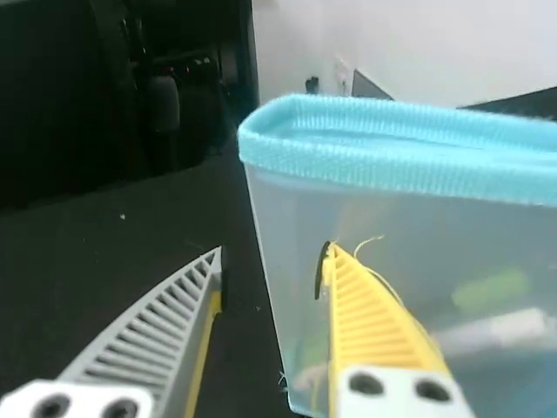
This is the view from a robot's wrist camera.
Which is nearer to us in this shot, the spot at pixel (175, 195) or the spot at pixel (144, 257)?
spot at pixel (144, 257)
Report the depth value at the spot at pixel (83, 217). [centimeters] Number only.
44.8
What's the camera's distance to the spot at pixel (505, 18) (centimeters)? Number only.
68.8
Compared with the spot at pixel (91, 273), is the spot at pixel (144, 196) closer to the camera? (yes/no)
No.
